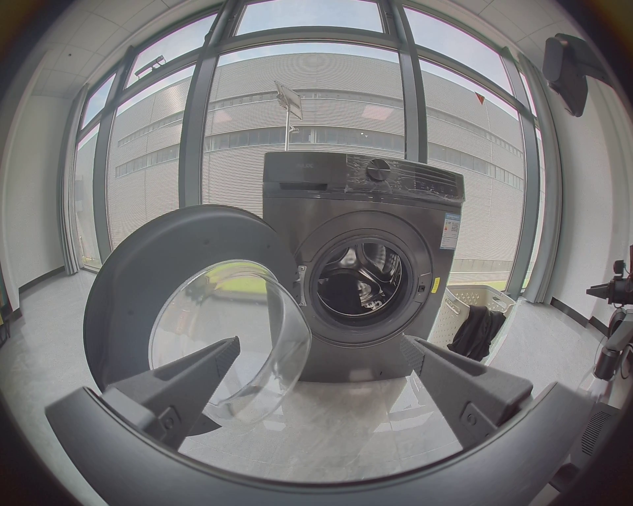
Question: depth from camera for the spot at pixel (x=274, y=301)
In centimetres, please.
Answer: 33.8

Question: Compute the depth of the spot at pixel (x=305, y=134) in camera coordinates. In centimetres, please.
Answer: 95.1

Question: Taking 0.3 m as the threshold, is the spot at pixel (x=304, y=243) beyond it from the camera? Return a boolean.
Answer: true

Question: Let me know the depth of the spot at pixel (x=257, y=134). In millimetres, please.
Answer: 957

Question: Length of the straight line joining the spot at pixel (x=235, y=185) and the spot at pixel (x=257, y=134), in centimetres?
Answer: 37.1

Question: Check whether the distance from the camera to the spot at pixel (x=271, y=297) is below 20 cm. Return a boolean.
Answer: false

